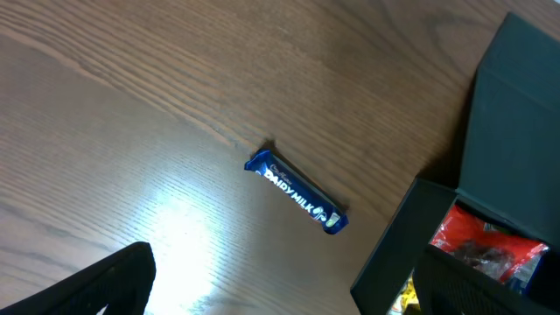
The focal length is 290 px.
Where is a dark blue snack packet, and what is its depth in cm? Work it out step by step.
Pixel: (265, 164)
Edge pixels: (254, 157), (343, 226)
Apparent span = √((343 − 254)² + (226 − 157)²) = 113 px
Actual span ≈ 14.0 cm
Depth = focal length × actual span ÷ apparent span = 290 × 14.0 ÷ 113 = 35.9 cm
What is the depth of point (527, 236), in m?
0.327
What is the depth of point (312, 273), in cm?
38.2
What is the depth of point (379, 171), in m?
0.370
